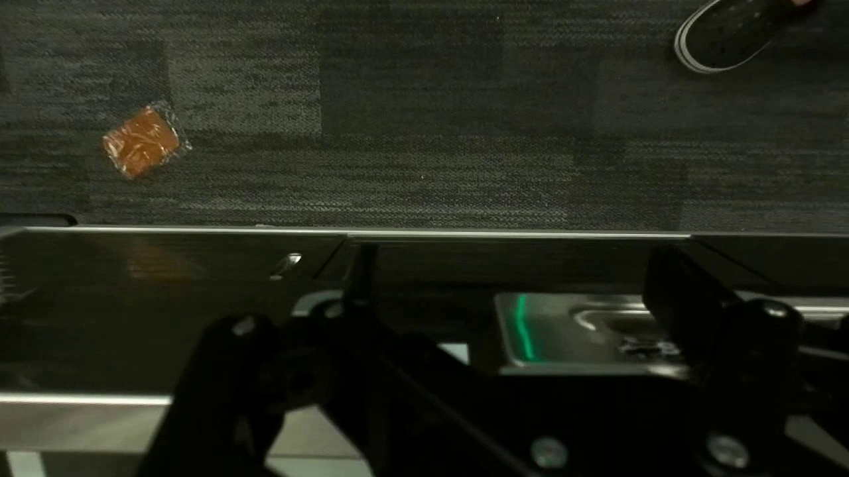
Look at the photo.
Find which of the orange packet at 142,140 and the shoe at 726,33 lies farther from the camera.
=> The orange packet
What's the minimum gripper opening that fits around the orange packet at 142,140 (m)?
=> 0.109 metres
